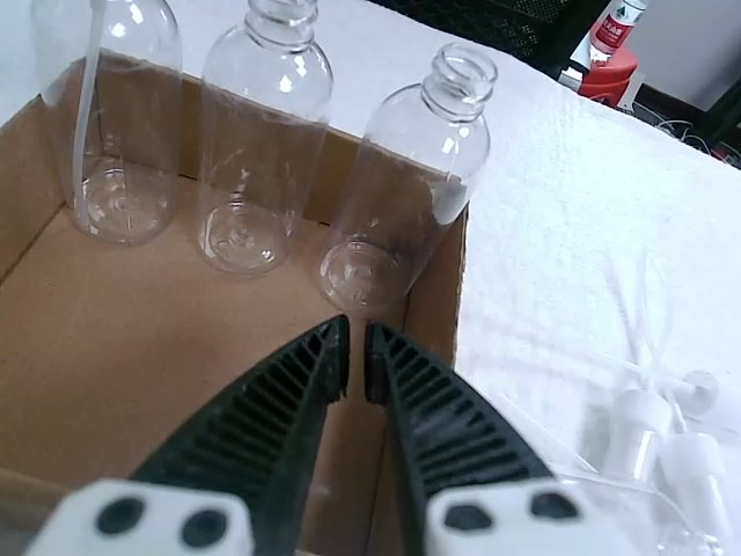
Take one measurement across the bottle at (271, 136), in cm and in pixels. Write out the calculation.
Actual size ≈ 4.3 cm
Opposite edges: (201, 134), (323, 138)
Size in the image = √((323 − 201)² + (138 − 134)²) = 122 px
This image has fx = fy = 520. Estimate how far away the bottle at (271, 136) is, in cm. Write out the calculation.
Depth = focal length × actual size / size in the image = 520 × 4.3 / 122 = 18.3 cm
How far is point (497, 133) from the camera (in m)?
0.380
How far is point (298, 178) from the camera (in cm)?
19.7
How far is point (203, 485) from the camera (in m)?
0.084
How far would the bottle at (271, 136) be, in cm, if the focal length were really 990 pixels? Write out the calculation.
Depth = focal length × actual size / size in the image = 990 × 4.3 / 122 = 34.9 cm
